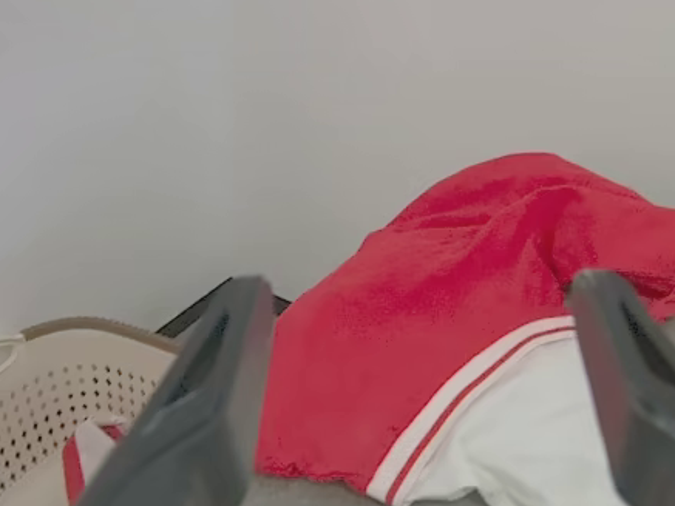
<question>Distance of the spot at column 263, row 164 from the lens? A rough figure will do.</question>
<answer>89 cm</answer>
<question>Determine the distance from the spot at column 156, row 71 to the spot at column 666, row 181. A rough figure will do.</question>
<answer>51 cm</answer>
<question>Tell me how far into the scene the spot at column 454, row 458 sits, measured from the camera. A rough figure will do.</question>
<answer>35 cm</answer>
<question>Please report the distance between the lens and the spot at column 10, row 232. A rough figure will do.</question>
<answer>73 cm</answer>
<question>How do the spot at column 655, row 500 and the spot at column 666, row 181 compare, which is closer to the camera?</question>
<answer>the spot at column 655, row 500</answer>
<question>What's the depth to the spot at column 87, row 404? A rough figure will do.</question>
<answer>81 cm</answer>
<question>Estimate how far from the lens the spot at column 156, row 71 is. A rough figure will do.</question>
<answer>80 cm</answer>
